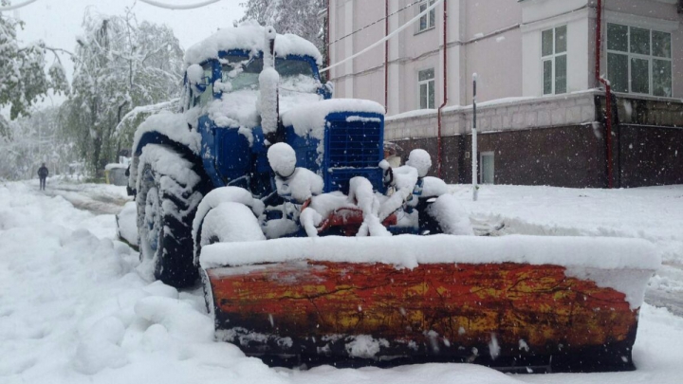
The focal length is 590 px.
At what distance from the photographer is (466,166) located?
16516mm

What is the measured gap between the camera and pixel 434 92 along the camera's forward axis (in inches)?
707

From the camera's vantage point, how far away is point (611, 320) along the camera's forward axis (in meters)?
3.02

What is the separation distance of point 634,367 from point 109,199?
56.6ft

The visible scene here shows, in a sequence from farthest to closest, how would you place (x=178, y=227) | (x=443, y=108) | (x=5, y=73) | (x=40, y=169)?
(x=40, y=169) → (x=443, y=108) → (x=5, y=73) → (x=178, y=227)

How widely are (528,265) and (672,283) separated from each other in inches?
135

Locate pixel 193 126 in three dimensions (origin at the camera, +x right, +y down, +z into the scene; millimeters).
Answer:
(-1368, -603, 5449)

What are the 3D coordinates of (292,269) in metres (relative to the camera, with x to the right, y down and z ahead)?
(-0.25, 0.39, 3.00)

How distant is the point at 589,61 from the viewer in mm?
12695

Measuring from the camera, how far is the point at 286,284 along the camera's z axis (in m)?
3.04

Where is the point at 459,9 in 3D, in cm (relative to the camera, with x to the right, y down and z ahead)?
(330, -512, 1653)

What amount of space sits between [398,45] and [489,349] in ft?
55.6

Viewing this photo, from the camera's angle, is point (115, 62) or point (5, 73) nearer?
point (5, 73)

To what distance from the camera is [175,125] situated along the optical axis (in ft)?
18.1

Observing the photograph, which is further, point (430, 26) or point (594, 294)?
point (430, 26)

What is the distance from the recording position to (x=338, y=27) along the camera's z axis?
2209 cm

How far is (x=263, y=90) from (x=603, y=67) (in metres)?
10.7

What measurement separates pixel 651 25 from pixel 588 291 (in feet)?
43.0

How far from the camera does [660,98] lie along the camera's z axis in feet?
44.5

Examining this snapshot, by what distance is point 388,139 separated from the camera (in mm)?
19406

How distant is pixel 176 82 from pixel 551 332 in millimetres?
30040

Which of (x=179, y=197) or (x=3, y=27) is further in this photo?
(x=3, y=27)

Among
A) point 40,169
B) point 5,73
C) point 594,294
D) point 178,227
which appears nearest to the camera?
point 594,294
